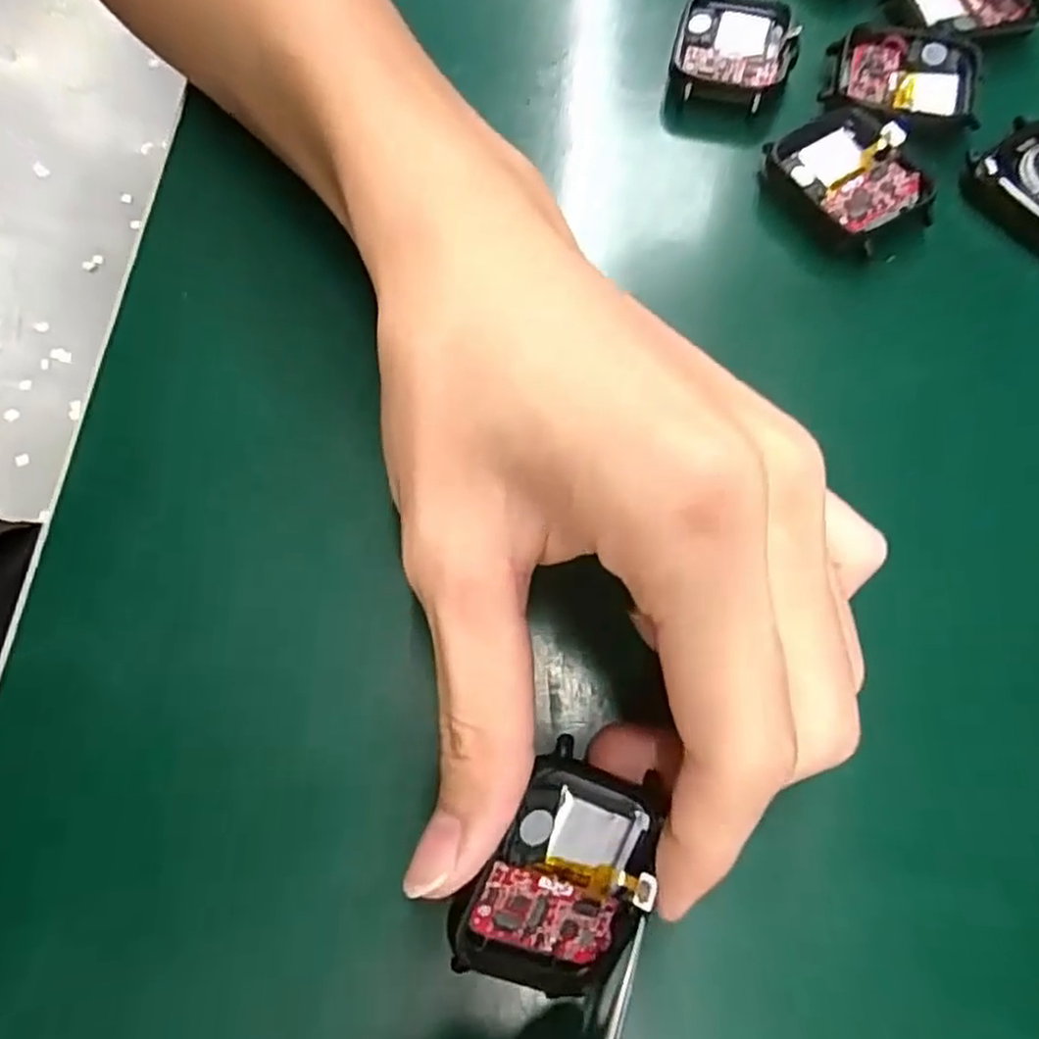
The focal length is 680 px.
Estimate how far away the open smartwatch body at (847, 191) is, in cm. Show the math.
Opposite edges: (774, 201), (904, 131)
Real size ≈ 4.4 cm
Apparent size = √((904 - 774)² + (201 - 131)²) = 148 px
Distance from the camera = focal length · real size / apparent size = 680 · 4.4 / 148 = 20.2 cm
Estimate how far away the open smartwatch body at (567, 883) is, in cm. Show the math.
Opposite edges: (625, 780), (506, 980)
Real size ≈ 4.8 cm
Apparent size = √((625 - 506)² + (980 - 780)²) = 233 px
Distance from the camera = focal length · real size / apparent size = 680 · 4.8 / 233 = 14.0 cm
